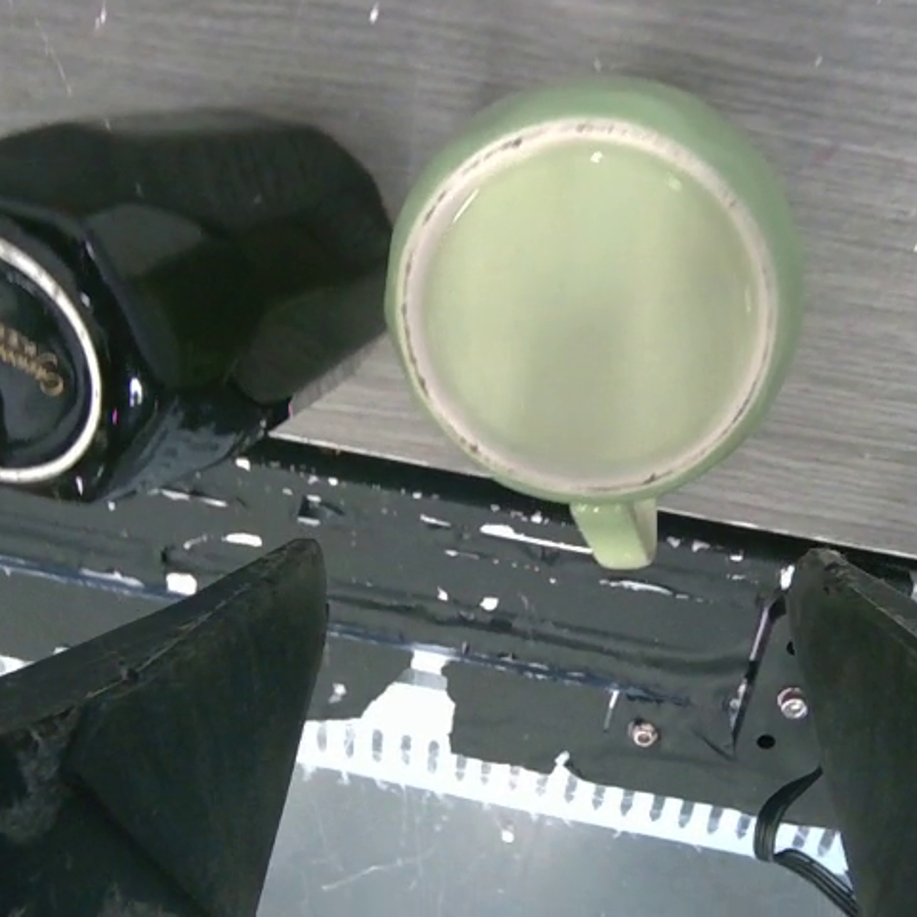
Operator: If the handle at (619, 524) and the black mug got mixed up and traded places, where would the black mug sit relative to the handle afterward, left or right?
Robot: Right
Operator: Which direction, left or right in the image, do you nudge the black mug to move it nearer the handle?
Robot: Right
